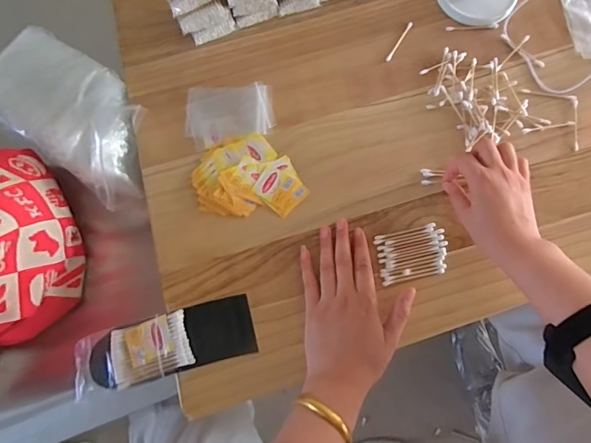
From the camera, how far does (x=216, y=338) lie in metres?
0.489

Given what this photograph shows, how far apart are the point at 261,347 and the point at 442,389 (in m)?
0.605

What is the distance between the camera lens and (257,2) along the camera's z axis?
0.538 m

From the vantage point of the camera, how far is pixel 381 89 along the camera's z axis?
1.723ft

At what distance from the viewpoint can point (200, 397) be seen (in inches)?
18.95

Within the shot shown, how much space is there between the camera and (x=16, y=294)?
502 millimetres

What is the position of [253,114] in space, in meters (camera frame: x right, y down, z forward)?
(-0.049, -0.136, 0.533)

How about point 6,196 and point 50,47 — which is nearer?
point 6,196

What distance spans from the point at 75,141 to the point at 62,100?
5.0 centimetres

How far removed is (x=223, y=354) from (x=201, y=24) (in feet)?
1.311

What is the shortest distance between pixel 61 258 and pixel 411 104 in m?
0.454

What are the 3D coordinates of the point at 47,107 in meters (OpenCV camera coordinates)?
(-0.291, -0.140, 0.544)

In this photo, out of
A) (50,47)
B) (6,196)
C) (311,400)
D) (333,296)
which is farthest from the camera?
(50,47)

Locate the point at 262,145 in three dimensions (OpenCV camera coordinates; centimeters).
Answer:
(-3.7, -9.5, 52.3)

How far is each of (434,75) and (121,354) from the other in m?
0.491

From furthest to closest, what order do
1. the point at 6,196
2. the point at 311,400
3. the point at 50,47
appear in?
the point at 50,47
the point at 6,196
the point at 311,400

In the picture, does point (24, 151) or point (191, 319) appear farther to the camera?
point (24, 151)

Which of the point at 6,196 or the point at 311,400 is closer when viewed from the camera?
the point at 311,400

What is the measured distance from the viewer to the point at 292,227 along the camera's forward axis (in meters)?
0.505

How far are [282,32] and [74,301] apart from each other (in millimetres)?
428

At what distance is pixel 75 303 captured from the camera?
570 millimetres

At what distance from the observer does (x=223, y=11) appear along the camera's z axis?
0.530 meters

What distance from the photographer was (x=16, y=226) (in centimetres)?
48.1
